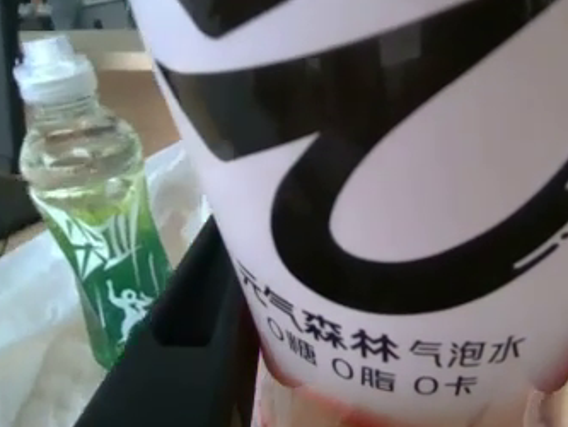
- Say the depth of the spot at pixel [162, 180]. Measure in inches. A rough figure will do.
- Looks like 17 inches.
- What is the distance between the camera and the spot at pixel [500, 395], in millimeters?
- It's 77 millimeters away.
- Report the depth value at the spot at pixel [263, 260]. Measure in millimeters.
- It's about 70 millimeters away.
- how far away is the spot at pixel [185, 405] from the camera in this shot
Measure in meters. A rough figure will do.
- The camera is 0.07 meters from the spot at pixel [185, 405].
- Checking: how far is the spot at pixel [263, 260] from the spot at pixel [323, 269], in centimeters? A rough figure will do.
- 1 centimeter or so.
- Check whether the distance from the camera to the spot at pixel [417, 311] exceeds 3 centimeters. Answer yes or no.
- Yes
